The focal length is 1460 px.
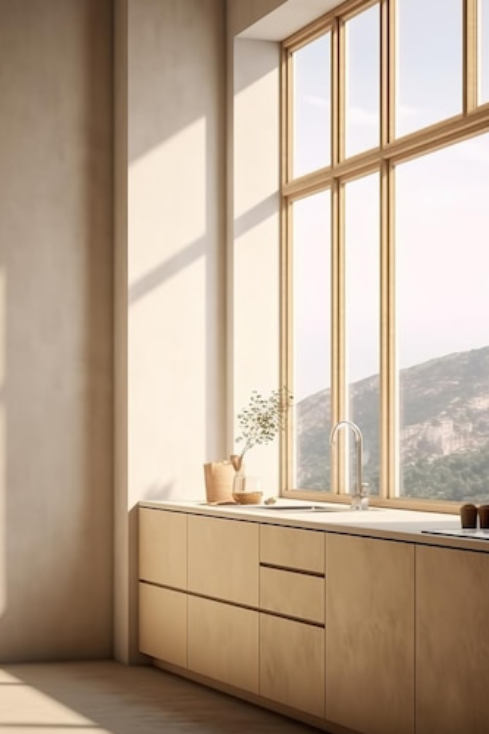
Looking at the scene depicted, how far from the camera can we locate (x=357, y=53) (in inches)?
278

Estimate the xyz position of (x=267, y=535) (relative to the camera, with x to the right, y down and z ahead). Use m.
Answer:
(0.10, 0.70, 6.04)

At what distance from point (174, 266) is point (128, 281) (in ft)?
0.87

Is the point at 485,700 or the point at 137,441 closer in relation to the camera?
the point at 485,700

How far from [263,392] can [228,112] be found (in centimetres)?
151

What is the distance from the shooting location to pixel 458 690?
4585 mm

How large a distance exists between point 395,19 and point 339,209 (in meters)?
0.97

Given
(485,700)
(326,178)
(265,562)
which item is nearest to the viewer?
(485,700)

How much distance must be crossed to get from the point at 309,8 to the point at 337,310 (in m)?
1.51

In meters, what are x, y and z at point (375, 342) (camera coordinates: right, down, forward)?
(0.61, -0.11, 6.84)

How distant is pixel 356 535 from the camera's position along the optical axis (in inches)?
208

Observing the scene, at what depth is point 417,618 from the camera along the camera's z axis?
4.85 meters

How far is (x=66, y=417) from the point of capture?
755cm

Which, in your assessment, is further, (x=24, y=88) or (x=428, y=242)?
(x=24, y=88)

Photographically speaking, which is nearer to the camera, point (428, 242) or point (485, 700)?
point (485, 700)

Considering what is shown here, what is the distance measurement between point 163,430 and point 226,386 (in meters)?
0.43

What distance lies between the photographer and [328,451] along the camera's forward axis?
728 centimetres

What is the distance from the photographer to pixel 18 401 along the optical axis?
746cm

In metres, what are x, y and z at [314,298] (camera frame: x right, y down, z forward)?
(0.36, -0.35, 7.46)

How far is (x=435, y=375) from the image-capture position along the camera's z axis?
630cm

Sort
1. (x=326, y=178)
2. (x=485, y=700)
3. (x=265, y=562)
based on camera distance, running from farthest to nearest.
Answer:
1. (x=326, y=178)
2. (x=265, y=562)
3. (x=485, y=700)

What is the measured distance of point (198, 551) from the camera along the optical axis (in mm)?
6731

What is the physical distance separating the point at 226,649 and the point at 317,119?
2762 millimetres
